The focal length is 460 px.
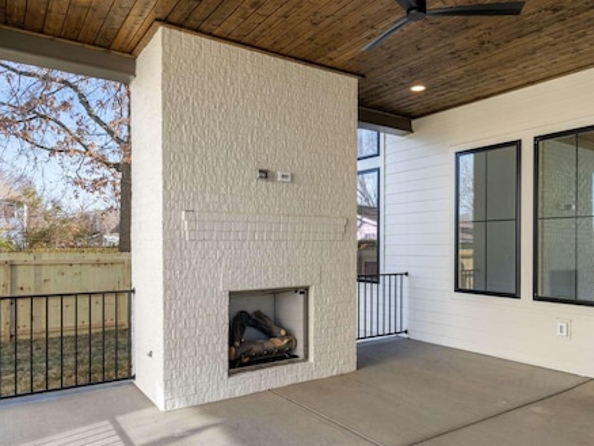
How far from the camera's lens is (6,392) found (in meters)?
4.48

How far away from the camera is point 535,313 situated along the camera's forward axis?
479 cm

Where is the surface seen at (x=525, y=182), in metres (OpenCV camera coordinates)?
(2.51, -0.44, 4.98)

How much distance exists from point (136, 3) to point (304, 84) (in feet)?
5.30

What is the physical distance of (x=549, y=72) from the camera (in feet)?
15.2

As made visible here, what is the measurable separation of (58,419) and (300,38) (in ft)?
11.7

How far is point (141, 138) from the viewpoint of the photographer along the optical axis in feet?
13.5

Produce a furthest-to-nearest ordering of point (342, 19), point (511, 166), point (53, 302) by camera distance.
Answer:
1. point (53, 302)
2. point (511, 166)
3. point (342, 19)

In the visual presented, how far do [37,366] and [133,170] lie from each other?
2.79 metres

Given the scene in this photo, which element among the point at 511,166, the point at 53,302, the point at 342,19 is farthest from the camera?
the point at 53,302

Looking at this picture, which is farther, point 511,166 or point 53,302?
point 53,302

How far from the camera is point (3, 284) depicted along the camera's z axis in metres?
6.20

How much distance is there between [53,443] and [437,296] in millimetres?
4456

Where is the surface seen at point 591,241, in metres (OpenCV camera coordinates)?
(2.92, 0.19, 4.43)

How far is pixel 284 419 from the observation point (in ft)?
10.8

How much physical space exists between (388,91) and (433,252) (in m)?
2.10

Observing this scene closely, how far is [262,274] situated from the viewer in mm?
4071

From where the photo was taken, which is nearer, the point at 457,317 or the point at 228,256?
the point at 228,256

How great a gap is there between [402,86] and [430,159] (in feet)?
4.27

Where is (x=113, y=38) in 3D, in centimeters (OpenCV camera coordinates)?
(-154, -154, 399)

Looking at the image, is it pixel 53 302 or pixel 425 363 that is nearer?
pixel 425 363

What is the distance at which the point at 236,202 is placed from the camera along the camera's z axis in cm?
397

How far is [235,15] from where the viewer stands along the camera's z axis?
3.60 metres
